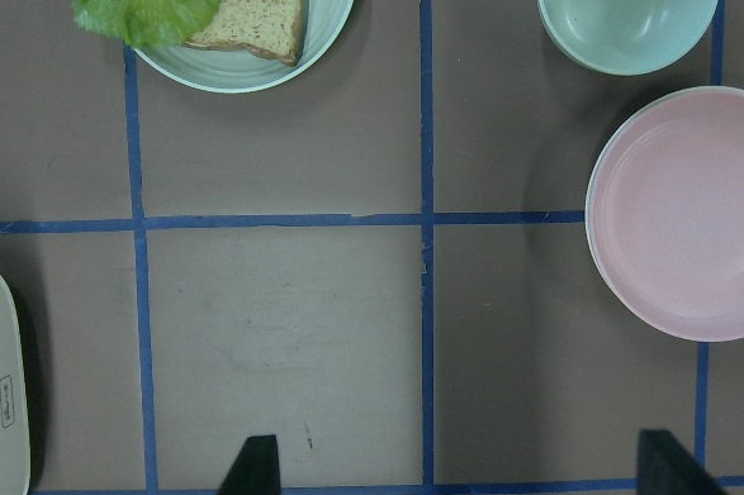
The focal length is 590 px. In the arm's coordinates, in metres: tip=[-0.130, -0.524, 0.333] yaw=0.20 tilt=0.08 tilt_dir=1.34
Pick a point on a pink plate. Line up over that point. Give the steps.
Pink plate: at (700, 206)
Spot straight below the gripper: (414, 285)
Gap right in the image ≈ 0.243 m
Gap up in the image ≈ 0.063 m
Image right, in the arm's axes = (cos(yaw), sin(yaw)) = (cos(0.20), sin(0.20)) = (0.980, 0.199)
Image up, in the arm's axes = (-sin(yaw), cos(yaw)) = (-0.199, 0.980)
Move = gap right * image right + gap up * image up = 0.243 * (0.980, 0.199) + 0.063 * (-0.199, 0.980) = (0.226, 0.110) m
New position = tip + move = (-0.130, -0.524) + (0.226, 0.110) = (0.096, -0.414) m
Distance to move = sqrt(0.226^2 + 0.110^2) = 0.251 m
Lined up to begin with (within 0.02 m)? 0.251 >= 0.02, so no
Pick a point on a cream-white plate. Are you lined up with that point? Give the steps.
Cream-white plate: at (212, 71)
Spot straight below the gripper: (414, 285)
Gap right in the image ≈ -0.161 m
Gap up in the image ≈ 0.179 m
Image right, in the arm's axes = (cos(yaw), sin(yaw)) = (cos(0.20), sin(0.20)) = (0.980, 0.199)
Image up, in the arm's axes = (-sin(yaw), cos(yaw)) = (-0.199, 0.980)
Move = gap right * image right + gap up * image up = -0.161 * (0.980, 0.199) + 0.179 * (-0.199, 0.980) = (-0.193, 0.143) m
New position = tip + move = (-0.130, -0.524) + (-0.193, 0.143) = (-0.323, -0.381) m
Distance to move = sqrt((-0.193)^2 + 0.143^2) = 0.240 m
Lined up (within 0.02 m)? 0.240 >= 0.02, so no
